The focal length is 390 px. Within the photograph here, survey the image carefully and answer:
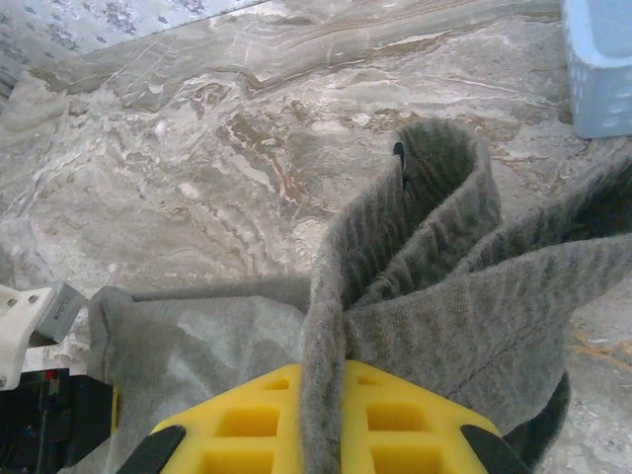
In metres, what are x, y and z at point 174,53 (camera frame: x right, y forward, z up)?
(-0.185, 0.495, 0.238)

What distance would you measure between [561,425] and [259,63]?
41.8 cm

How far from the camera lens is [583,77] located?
0.724 ft

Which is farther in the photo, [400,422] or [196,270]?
[196,270]

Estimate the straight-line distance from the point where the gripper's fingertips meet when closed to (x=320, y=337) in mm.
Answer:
20

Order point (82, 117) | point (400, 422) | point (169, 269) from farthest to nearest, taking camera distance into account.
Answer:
point (82, 117)
point (169, 269)
point (400, 422)

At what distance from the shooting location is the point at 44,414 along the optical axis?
0.759ft

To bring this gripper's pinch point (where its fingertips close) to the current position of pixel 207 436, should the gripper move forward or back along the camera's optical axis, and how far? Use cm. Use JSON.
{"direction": "back", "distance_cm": 3.2}

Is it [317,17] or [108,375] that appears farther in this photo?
[317,17]

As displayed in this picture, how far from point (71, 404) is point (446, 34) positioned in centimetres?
41.9

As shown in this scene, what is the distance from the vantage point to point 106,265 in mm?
402

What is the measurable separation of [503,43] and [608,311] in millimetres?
227

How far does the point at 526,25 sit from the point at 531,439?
0.313 metres

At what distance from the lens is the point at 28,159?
0.536 m

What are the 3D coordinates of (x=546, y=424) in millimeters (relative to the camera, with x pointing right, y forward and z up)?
(128, 213, -104)

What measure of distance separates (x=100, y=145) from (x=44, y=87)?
0.721 feet

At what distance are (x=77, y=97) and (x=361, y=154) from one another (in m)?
0.456

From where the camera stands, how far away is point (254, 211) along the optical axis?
1.163 feet

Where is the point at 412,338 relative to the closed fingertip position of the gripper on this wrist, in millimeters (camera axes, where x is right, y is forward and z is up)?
(25, 14, 7)

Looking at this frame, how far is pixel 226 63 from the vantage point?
0.447 metres

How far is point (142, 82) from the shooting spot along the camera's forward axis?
49.8 cm

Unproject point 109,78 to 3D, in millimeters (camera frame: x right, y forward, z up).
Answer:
(-290, 533, 222)

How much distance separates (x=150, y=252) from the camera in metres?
0.385

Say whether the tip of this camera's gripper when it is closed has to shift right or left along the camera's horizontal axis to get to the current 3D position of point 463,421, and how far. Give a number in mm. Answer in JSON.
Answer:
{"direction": "right", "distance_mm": 23}

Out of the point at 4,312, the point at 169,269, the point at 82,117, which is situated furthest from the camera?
the point at 82,117

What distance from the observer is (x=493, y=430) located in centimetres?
6.2

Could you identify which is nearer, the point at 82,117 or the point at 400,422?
the point at 400,422
